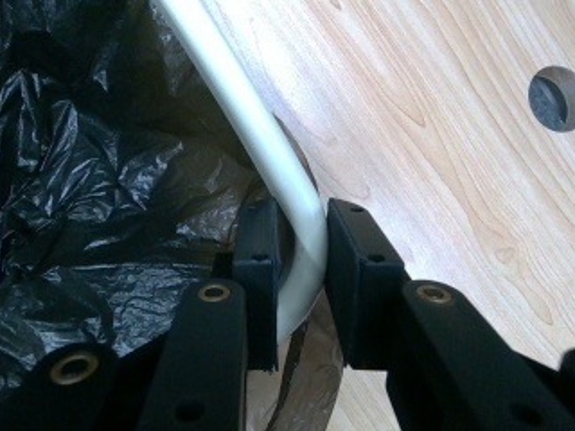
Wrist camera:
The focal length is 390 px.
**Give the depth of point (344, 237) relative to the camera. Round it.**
approx. 9 cm

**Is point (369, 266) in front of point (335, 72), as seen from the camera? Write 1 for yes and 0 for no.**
1

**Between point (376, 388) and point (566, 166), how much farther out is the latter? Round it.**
approx. 4 cm

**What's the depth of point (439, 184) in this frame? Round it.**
approx. 27 cm

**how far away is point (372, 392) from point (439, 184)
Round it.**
approx. 14 cm

